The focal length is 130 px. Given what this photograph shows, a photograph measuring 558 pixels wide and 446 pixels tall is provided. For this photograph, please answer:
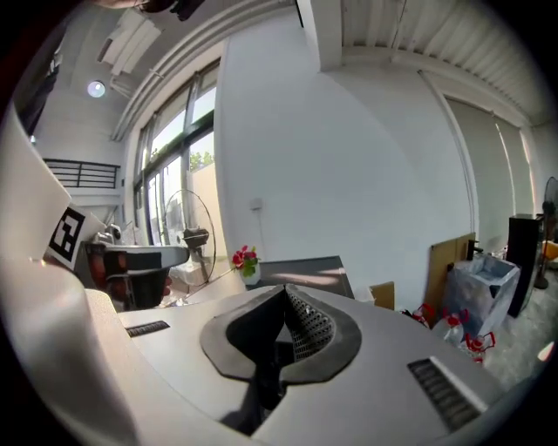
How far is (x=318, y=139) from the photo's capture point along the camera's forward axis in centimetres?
88.0

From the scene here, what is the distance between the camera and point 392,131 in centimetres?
72.1

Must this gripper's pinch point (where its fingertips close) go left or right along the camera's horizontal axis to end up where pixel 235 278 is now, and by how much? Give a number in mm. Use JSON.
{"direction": "left", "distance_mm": 227}

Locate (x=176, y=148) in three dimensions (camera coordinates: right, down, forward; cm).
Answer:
(-187.9, -126.1, 170.9)

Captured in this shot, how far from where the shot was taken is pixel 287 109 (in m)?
0.914

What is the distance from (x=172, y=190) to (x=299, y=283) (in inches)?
101.03

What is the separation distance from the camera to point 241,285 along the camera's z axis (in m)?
0.496

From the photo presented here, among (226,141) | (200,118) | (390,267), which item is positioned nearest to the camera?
(390,267)

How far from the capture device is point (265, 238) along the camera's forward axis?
1.046 meters

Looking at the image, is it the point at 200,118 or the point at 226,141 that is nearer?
the point at 226,141

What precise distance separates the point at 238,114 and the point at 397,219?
1658 millimetres

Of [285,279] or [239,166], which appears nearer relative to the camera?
[285,279]

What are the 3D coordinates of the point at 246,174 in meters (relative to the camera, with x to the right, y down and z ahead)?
(-0.331, -0.397, 1.054)

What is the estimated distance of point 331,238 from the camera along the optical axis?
916 millimetres

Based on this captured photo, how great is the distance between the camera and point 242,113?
1.023 meters

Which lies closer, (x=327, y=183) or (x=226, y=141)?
(x=327, y=183)

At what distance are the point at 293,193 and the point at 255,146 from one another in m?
0.531

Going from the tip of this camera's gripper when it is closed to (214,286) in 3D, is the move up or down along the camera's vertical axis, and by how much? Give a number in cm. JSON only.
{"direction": "down", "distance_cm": 23.4}

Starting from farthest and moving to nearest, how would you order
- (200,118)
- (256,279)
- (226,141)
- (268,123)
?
(200,118), (226,141), (268,123), (256,279)

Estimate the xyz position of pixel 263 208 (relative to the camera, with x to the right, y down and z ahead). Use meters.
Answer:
(-0.172, -0.102, 1.034)

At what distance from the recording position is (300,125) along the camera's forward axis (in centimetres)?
90.4

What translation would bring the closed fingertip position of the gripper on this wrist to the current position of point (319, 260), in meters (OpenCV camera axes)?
(0.184, 0.148, 0.547)

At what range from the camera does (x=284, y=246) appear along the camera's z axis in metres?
1.012

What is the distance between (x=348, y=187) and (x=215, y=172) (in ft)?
3.785

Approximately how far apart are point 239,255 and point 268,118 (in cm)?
113.4

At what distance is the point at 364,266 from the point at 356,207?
1.473 ft

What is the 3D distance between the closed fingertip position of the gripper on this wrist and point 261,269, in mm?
586
